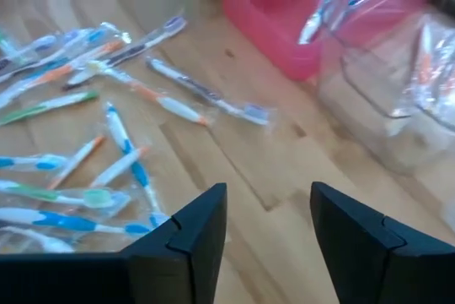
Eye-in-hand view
**Question:** Measuring x from the photo's centre, increasing to the left, is the blue-accented toothbrush at (x=15, y=215)'s horizontal error negative or positive?
[a] negative
[b] positive
**Answer:** b

**Question:** In a per-half count of items, which half's total, left or right, does the blue-accented toothbrush at (x=15, y=215) add to?
[a] right
[b] left
**Answer:** b

**Question:** If the image were displayed upside down on a monitor, which of the blue-and-white toothbrush at (x=49, y=161) or the blue-accented toothbrush at (x=15, y=215) would a viewer see further down the screen?
[a] the blue-and-white toothbrush
[b] the blue-accented toothbrush
**Answer:** a

